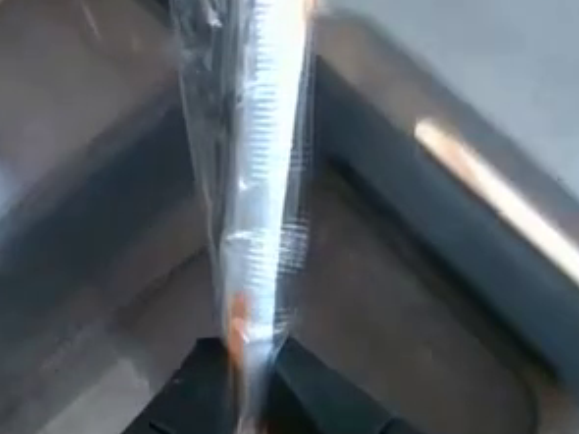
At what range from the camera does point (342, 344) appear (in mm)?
213

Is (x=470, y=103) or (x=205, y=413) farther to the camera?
(x=470, y=103)

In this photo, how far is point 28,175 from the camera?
0.766ft

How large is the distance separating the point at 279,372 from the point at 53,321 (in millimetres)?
150

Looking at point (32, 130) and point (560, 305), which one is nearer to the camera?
point (560, 305)

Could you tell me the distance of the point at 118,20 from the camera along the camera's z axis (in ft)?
0.838

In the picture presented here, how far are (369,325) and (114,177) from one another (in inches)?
3.90

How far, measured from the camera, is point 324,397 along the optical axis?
0.080 metres

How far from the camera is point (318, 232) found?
22.5 centimetres

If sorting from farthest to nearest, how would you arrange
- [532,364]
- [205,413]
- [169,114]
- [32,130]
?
[32,130]
[532,364]
[169,114]
[205,413]

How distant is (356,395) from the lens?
0.082m

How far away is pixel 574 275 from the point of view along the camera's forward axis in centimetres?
18.4

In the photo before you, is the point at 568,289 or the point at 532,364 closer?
the point at 568,289

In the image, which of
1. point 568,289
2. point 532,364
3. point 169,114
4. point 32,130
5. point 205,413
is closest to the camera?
point 205,413

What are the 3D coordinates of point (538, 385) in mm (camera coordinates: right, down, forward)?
(75, 52, 205)

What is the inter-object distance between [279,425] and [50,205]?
0.291 ft

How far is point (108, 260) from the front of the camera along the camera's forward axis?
0.722 ft

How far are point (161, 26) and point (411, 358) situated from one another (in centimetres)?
15.7

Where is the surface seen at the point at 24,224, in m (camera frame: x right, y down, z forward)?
(-0.064, 0.002, 0.145)

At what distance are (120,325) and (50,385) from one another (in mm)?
32

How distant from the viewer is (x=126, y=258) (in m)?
0.221

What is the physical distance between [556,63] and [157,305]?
0.170m

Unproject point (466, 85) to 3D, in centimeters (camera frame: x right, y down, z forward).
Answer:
(6.3, -4.8, 25.0)
